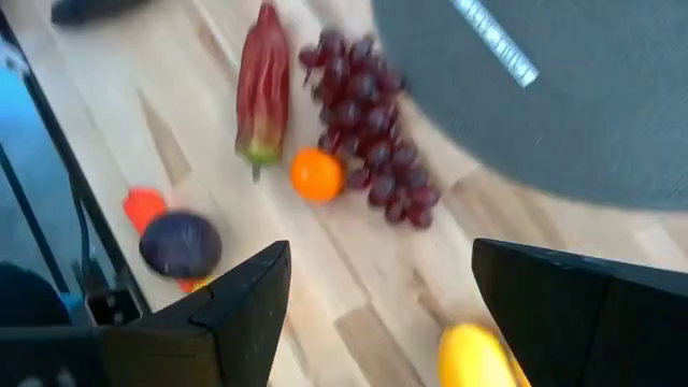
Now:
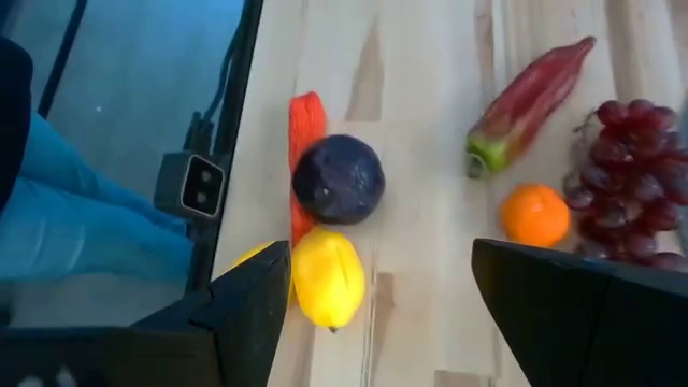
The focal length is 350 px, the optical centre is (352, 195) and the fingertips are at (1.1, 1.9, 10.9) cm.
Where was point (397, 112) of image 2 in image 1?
[197, 155]
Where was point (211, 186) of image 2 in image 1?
[119, 305]
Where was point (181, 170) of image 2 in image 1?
[85, 315]
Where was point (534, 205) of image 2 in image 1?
[302, 173]
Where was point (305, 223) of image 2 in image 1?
[186, 284]
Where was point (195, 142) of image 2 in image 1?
[87, 285]
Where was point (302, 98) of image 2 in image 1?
[127, 199]
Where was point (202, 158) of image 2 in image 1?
[97, 295]
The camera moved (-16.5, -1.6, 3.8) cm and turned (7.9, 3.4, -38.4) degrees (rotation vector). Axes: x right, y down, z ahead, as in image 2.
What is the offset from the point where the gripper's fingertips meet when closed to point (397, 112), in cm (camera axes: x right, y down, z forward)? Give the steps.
Match in image 1: (197, 155)
Lens distortion: small
Without the rotation = (197, 155) rotated by (-7.9, -3.4, 38.4) degrees = (221, 105)
Disparity in x = 221 - 397 = -176 px
Pixels from centre = 221 - 352 = -131 px
Depth = (focal length · move right - pixels from centre · move ahead) / disparity = (350 · (-16.5) - (-131) · 3.8) / (-176) = (-5775 - (-497.8)) / (-176) = -5277.2 / (-176) = 30.0 cm
Right of the camera = (x - centre x) · depth / focal length = (397 - 352) · 30.0 / 350 = 3.9 cm
Down from the camera = (y - centre y) · depth / focal length = (112 - 195) · 30.0 / 350 = -7.1 cm
Offset = (right, down, depth) - fingertips = (3.9, -7.1, 30.0) - (1.1, 1.9, 10.9) = (2.8, -9.0, 19.1) cm
If I closed now, would that point be between the fingertips? no
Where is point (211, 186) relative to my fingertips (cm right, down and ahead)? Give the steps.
Match in image 1: (119, 305)
Lens distortion: small
Without the rotation = (119, 305) rotated by (-7.9, -3.4, 38.4) degrees = (48, 172)
Disparity in x = 48 - 211 = -163 px
Pixels from centre = 48 - 352 = -304 px
Depth = (focal length · move right - pixels from centre · move ahead) / disparity = (350 · (-16.5) - (-304) · 3.8) / (-163) = (-5775 - (-1155.2)) / (-163) = -4619.8 / (-163) = 28.3 cm
Right of the camera = (x - centre x) · depth / focal length = (211 - 352) · 28.3 / 350 = -11.4 cm
Down from the camera = (y - centre y) · depth / focal length = (186 - 195) · 28.3 / 350 = -0.7 cm
Offset = (right, down, depth) - fingertips = (-11.4, -0.7, 28.3) - (1.1, 1.9, 10.9) = (-12.5, -2.6, 17.4) cm
If I closed now, would that point be between the fingertips? no
